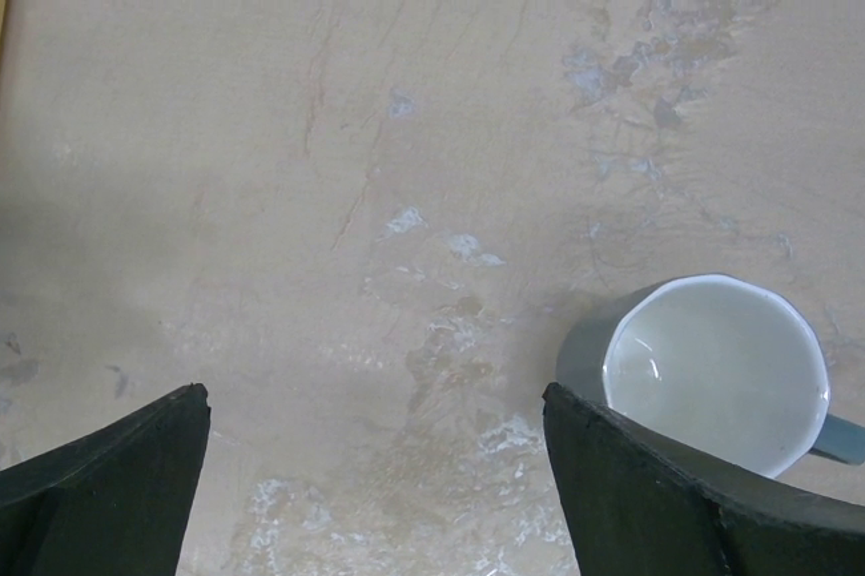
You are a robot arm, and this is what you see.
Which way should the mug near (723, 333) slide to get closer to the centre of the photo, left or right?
left
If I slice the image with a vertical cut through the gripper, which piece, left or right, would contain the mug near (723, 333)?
right
